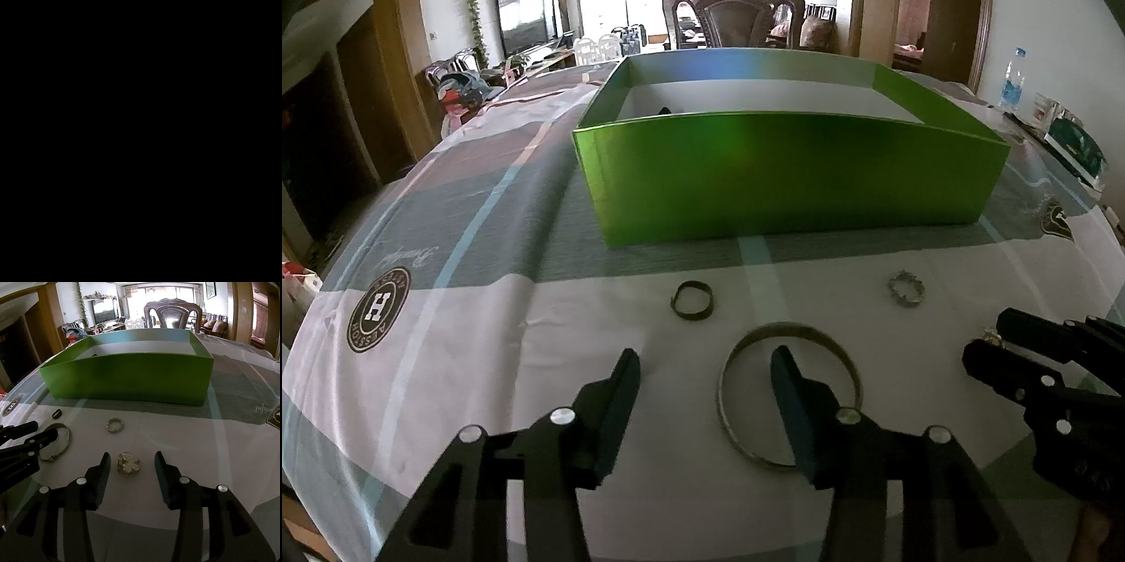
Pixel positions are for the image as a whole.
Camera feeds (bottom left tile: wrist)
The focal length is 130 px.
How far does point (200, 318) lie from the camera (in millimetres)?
688

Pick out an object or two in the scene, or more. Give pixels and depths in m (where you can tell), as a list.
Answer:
- gold flower brooch [128, 464]: 0.124 m
- bangle [66, 442]

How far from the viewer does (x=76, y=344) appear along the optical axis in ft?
0.856

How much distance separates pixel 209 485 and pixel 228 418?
0.333 ft

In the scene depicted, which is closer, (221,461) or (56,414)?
(221,461)

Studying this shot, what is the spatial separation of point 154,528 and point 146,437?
9.8 cm

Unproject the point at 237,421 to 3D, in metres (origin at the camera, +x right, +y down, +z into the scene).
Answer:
(0.141, -0.001, 0.153)

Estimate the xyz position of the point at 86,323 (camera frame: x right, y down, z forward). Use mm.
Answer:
(-1524, -2923, 2862)

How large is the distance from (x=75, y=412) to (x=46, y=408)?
0.278ft

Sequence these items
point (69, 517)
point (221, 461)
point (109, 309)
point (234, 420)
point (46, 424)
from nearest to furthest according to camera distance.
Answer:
point (69, 517)
point (221, 461)
point (234, 420)
point (46, 424)
point (109, 309)

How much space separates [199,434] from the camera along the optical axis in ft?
0.485

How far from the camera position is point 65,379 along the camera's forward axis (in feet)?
0.610

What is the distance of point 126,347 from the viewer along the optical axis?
30.5 cm

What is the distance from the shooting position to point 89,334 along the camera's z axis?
8.894 ft

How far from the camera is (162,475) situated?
0.275 feet

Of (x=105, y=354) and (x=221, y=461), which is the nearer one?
(x=221, y=461)

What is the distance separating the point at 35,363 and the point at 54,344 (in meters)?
1.235

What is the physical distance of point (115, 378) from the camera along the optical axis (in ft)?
0.557
